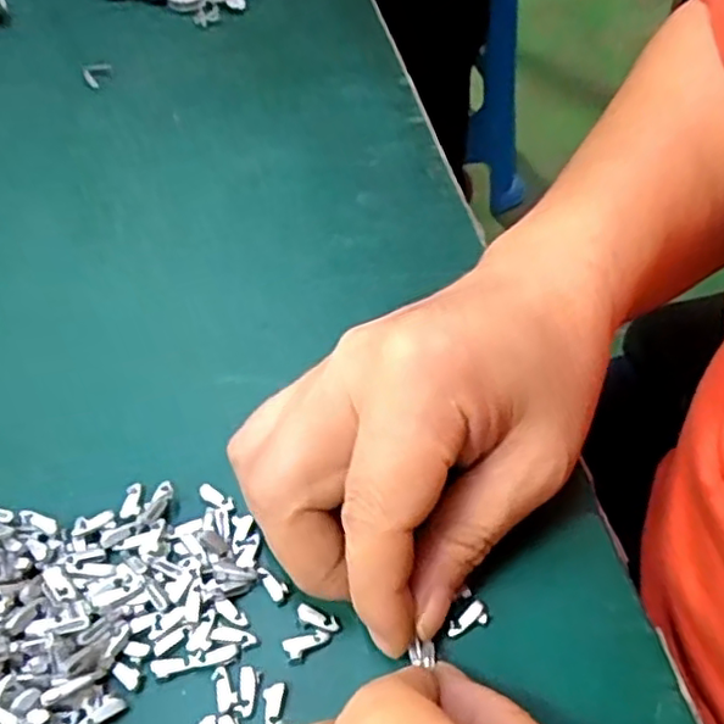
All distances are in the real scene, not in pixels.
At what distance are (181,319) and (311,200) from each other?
7.9 centimetres

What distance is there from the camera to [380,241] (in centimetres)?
30.5

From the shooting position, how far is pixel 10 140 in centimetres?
36.9

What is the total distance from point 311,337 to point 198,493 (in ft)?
0.248

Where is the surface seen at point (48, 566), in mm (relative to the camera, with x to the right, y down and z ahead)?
(-88, 60, 218)

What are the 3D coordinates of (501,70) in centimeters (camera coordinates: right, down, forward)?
(23.0, -45.7, 122.2)

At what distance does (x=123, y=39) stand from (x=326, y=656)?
13.58 inches

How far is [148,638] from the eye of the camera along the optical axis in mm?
205

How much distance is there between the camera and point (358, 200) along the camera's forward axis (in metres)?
0.326

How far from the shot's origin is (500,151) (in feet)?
4.419

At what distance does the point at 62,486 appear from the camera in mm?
241

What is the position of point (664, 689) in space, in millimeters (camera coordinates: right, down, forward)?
(84, 90, 190)

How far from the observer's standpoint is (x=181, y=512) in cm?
23.2

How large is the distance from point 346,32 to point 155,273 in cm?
18.5

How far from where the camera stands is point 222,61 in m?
0.403

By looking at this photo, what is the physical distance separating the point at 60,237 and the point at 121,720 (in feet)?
0.659

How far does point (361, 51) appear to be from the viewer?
1.312 ft

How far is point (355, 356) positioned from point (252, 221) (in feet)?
0.490
